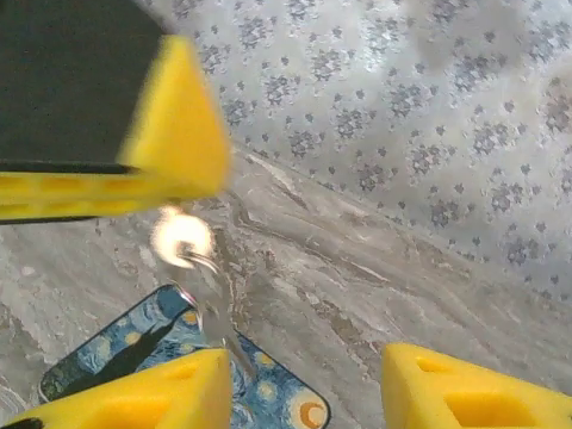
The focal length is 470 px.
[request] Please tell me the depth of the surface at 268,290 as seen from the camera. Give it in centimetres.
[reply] about 52.4 cm
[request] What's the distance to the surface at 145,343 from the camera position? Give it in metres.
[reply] about 0.359 m
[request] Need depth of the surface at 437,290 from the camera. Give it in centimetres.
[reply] about 58.8 cm
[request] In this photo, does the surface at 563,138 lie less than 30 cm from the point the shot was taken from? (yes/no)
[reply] no
